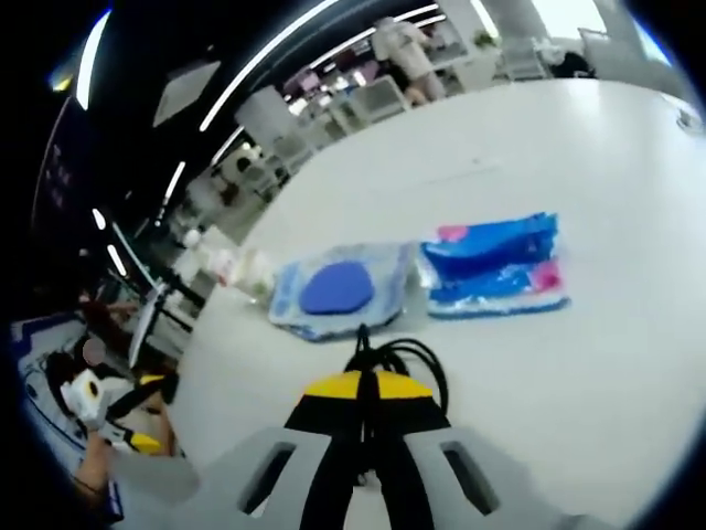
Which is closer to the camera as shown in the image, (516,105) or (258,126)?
(516,105)

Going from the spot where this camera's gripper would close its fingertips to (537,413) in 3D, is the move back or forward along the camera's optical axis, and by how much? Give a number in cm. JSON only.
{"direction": "back", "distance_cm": 2.3}

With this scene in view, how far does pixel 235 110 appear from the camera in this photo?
3.852 m

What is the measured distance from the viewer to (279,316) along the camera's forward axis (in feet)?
1.017

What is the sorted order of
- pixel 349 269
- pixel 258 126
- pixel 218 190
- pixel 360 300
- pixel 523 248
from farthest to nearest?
pixel 218 190, pixel 258 126, pixel 349 269, pixel 360 300, pixel 523 248

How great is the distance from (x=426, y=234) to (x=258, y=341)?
28.6 cm

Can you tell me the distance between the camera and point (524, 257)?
16.9 centimetres

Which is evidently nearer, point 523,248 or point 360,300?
point 523,248

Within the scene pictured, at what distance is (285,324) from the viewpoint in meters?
0.296

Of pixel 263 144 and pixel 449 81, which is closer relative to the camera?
pixel 449 81

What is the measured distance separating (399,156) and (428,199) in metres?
0.220

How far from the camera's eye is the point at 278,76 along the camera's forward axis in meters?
3.692

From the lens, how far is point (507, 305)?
0.165 meters

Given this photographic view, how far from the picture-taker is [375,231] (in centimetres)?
33.8

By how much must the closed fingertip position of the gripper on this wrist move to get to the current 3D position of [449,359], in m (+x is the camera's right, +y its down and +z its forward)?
(0.057, 0.017, 0.043)

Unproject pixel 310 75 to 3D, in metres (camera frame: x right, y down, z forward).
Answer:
(-0.743, -2.670, 2.329)

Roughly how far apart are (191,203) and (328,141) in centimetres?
396.8

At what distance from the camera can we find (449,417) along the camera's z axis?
0.140 metres

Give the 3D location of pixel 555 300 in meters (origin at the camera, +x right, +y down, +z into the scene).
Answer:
(0.153, 0.025, 0.141)

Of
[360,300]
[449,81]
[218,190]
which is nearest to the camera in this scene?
[360,300]

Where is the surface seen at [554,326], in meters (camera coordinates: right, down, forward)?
(0.147, 0.044, 0.134)

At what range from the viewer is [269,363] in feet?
0.910

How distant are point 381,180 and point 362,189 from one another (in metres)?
0.044

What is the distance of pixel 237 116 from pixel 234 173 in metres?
1.440

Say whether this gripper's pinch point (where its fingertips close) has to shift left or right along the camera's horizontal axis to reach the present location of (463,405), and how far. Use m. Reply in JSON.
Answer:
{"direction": "right", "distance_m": 0.062}

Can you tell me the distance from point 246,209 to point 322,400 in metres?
5.541

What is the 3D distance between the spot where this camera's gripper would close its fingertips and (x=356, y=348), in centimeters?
8.3
